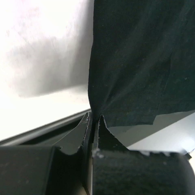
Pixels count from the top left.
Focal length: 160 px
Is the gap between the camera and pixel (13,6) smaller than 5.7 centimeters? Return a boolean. False
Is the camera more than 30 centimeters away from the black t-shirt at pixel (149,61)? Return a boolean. False
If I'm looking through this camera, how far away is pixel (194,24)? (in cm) 18.2 centimeters.
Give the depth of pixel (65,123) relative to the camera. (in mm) 202 millimeters.
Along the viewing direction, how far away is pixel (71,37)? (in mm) 135 millimeters.
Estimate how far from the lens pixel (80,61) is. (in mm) 154 millimeters.
